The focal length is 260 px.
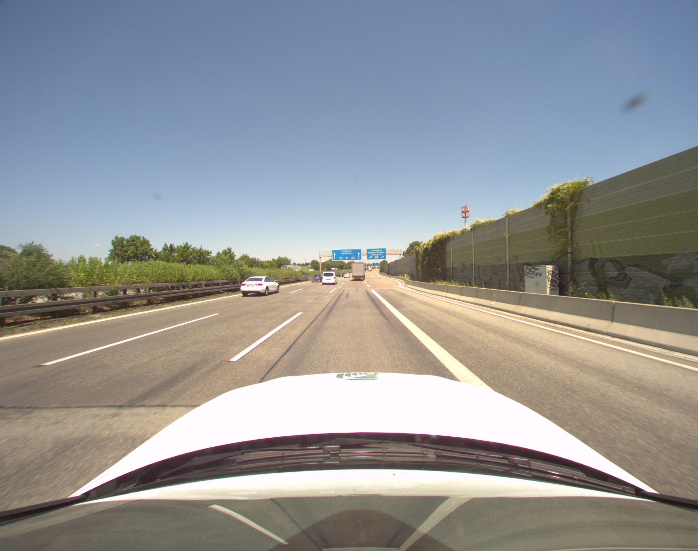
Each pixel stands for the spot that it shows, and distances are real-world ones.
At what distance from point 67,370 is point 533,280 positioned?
46.9ft

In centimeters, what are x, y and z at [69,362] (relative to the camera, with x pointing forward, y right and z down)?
(480, -522, 161)

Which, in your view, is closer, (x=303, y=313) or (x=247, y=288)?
(x=303, y=313)

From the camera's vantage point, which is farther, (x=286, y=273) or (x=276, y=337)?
(x=286, y=273)

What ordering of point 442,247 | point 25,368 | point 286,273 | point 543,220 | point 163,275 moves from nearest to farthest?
point 25,368
point 543,220
point 163,275
point 442,247
point 286,273

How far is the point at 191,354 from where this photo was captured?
5131 mm

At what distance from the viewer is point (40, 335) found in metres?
7.27

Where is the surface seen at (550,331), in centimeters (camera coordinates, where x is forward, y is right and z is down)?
(687, 518, 149)

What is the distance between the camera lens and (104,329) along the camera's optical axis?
7.86 metres

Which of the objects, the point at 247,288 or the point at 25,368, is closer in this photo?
the point at 25,368

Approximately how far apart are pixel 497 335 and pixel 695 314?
336 centimetres

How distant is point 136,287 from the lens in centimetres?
1197

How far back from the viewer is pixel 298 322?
8.45m

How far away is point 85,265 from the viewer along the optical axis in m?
10.7

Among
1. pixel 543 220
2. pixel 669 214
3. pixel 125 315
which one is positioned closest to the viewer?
pixel 669 214

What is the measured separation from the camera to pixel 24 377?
413cm

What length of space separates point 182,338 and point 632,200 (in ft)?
43.3

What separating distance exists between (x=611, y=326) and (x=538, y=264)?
6062 millimetres

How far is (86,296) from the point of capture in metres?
10.9

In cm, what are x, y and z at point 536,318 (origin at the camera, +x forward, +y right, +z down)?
(876, 612, 148)

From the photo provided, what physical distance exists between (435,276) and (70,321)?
924 inches

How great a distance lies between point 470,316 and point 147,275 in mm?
15666

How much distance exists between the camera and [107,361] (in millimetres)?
4811
